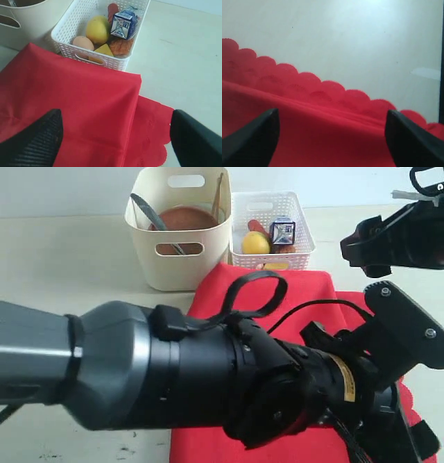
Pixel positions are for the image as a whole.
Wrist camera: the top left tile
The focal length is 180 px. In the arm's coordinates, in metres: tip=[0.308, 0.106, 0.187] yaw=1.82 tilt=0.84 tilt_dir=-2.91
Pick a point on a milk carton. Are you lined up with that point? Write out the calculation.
Milk carton: at (123, 24)
Going straight down, the gripper lands at: (112, 148)
Error right in the image ~ 0.017 m
Error up in the image ~ 0.226 m
Image right, in the arm's axes = (cos(yaw), sin(yaw)) = (cos(1.82), sin(1.82)) = (-0.247, 0.969)
Image up, in the arm's axes = (-sin(yaw), cos(yaw)) = (-0.969, -0.247)
Move = error right * image right + error up * image up = 0.017 * (-0.247, 0.969) + 0.226 * (-0.969, -0.247) = (-0.223, -0.039) m
New position = tip + move = (0.308, 0.106) + (-0.223, -0.039) = (0.085, 0.067) m
Length of the move = sqrt((-0.223)**2 + (-0.039)**2) = 0.226 m
Lined up (within 0.02 m)? 0.226 >= 0.02, so no
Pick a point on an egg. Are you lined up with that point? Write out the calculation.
Egg: at (82, 43)
Going straight down, the gripper lands at: (112, 148)
Error right in the image ~ -0.064 m
Error up in the image ~ 0.197 m
Image right, in the arm's axes = (cos(yaw), sin(yaw)) = (cos(1.82), sin(1.82)) = (-0.247, 0.969)
Image up, in the arm's axes = (-sin(yaw), cos(yaw)) = (-0.969, -0.247)
Move = error right * image right + error up * image up = -0.064 * (-0.247, 0.969) + 0.197 * (-0.969, -0.247) = (-0.175, -0.111) m
New position = tip + move = (0.308, 0.106) + (-0.175, -0.111) = (0.133, -0.005) m
Length of the move = sqrt((-0.175)**2 + (-0.111)**2) = 0.207 m
Lined up (within 0.02 m)? 0.207 >= 0.02, so no
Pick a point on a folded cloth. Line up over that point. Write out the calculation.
Folded cloth: at (73, 90)
Going straight down, the gripper lands at: (112, 148)
Error right in the image ~ -0.070 m
Error up in the image ~ 0.092 m
Image right, in the arm's axes = (cos(yaw), sin(yaw)) = (cos(1.82), sin(1.82)) = (-0.247, 0.969)
Image up, in the arm's axes = (-sin(yaw), cos(yaw)) = (-0.969, -0.247)
Move = error right * image right + error up * image up = -0.070 * (-0.247, 0.969) + 0.092 * (-0.969, -0.247) = (-0.072, -0.091) m
New position = tip + move = (0.308, 0.106) + (-0.072, -0.091) = (0.236, 0.015) m
Length of the move = sqrt((-0.072)**2 + (-0.091)**2) = 0.116 m
Lined up already (within 0.02 m)? 0.116 >= 0.02, so no
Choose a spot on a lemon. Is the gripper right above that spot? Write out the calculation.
Lemon: at (97, 27)
Going straight down, the gripper lands at: (112, 148)
Error right in the image ~ -0.036 m
Error up in the image ~ 0.230 m
Image right, in the arm's axes = (cos(yaw), sin(yaw)) = (cos(1.82), sin(1.82)) = (-0.247, 0.969)
Image up, in the arm's axes = (-sin(yaw), cos(yaw)) = (-0.969, -0.247)
Move = error right * image right + error up * image up = -0.036 * (-0.247, 0.969) + 0.230 * (-0.969, -0.247) = (-0.214, -0.092) m
New position = tip + move = (0.308, 0.106) + (-0.214, -0.092) = (0.094, 0.014) m
Length of the move = sqrt((-0.214)**2 + (-0.092)**2) = 0.233 m
Lined up (within 0.02 m)? 0.233 >= 0.02, so no
